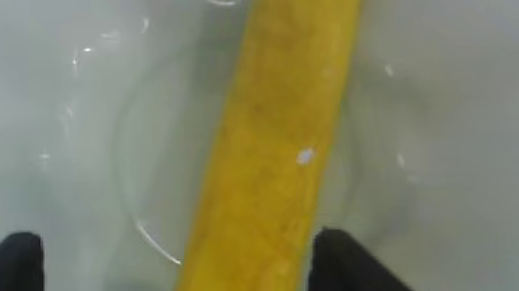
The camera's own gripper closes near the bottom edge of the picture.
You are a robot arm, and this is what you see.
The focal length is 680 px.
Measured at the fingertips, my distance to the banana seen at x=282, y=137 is 10 centimetres.
